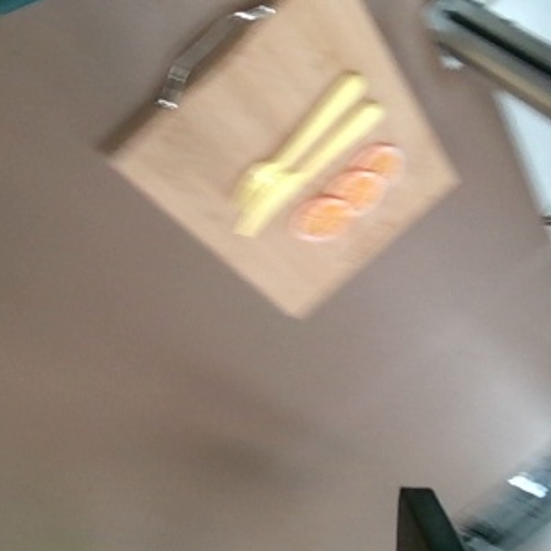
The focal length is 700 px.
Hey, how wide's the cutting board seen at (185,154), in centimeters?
Around 24.0 centimeters, I'd say.

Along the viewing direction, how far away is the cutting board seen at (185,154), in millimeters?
It's roughly 587 millimeters from the lens.

